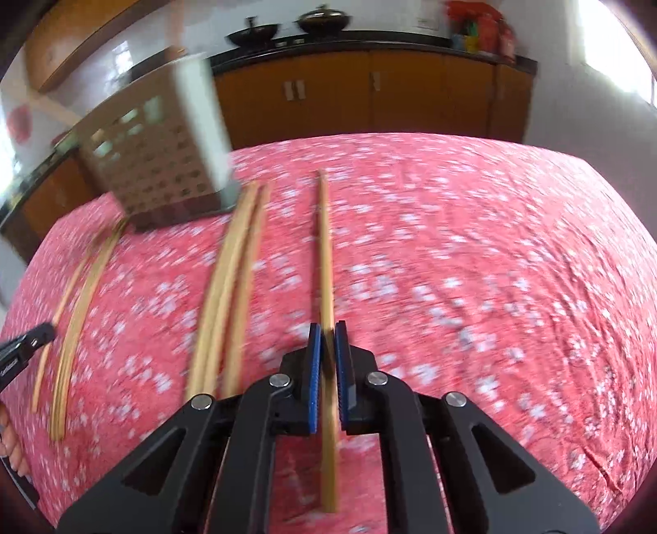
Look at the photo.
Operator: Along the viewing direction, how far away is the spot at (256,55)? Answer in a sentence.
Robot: The spot at (256,55) sits about 88.1 cm away.
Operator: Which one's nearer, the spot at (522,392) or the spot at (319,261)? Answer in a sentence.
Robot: The spot at (522,392) sits closer.
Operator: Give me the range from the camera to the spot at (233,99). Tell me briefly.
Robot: Maybe 100.6 cm.
